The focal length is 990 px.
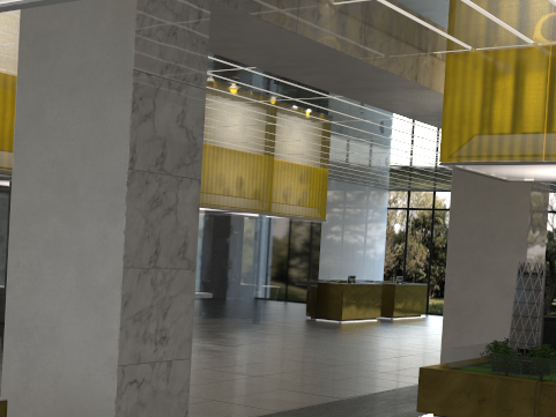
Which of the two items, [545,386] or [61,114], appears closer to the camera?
[61,114]

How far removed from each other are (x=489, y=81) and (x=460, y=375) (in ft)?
15.2

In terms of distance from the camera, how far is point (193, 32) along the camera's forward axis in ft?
35.8

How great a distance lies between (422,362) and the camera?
86.7 ft

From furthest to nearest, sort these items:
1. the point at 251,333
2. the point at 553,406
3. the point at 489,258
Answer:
the point at 251,333
the point at 489,258
the point at 553,406

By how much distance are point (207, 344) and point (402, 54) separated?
1277cm

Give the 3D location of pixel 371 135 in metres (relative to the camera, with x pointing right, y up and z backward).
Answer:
(2.42, 1.95, -28.31)

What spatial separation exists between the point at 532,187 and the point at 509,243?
122cm

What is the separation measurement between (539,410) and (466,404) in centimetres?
108

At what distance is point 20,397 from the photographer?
34.3 ft

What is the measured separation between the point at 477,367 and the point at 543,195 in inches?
275

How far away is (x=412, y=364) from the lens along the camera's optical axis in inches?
1010

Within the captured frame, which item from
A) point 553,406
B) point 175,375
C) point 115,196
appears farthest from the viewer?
point 553,406

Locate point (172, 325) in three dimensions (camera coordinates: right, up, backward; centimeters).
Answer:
(-113, -126, -1071)

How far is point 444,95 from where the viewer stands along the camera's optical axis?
1683cm

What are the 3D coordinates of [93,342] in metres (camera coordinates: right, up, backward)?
(-1.88, -1.38, -10.01)

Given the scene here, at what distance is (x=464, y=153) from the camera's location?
16.6 metres

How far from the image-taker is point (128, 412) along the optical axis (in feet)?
32.9

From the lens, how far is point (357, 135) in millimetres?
28404

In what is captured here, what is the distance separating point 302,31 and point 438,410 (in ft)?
23.2

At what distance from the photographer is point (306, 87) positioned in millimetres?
20401

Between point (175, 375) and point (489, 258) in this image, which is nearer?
point (175, 375)

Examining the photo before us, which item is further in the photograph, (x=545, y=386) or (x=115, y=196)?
(x=545, y=386)
